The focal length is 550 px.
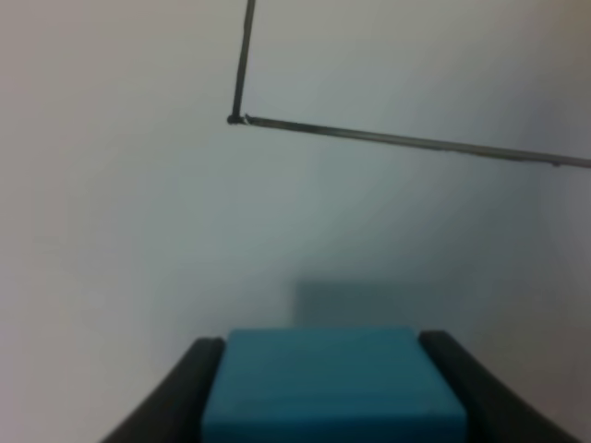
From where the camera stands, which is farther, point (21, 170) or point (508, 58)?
point (21, 170)

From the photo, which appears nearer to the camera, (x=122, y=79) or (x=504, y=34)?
(x=504, y=34)

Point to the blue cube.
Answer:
[331, 383]

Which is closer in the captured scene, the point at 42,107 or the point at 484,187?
the point at 484,187

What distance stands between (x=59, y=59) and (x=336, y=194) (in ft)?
0.35

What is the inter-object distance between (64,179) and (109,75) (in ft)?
0.13

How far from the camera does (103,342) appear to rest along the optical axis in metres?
0.19

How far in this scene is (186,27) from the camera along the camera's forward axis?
0.18 meters

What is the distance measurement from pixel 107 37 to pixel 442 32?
11.0 cm

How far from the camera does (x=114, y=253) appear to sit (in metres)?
0.19

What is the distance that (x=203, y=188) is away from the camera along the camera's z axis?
7.22 inches

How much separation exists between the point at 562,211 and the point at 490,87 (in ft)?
0.13

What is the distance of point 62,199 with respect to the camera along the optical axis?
194 millimetres

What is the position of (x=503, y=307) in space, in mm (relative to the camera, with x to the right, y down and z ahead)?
(61, 24, 162)

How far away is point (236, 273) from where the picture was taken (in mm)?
180

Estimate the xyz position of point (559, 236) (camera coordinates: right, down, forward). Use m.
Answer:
(0.075, 0.003, 0.158)

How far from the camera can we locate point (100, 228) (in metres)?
0.19

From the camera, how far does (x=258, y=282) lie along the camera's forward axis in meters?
0.18
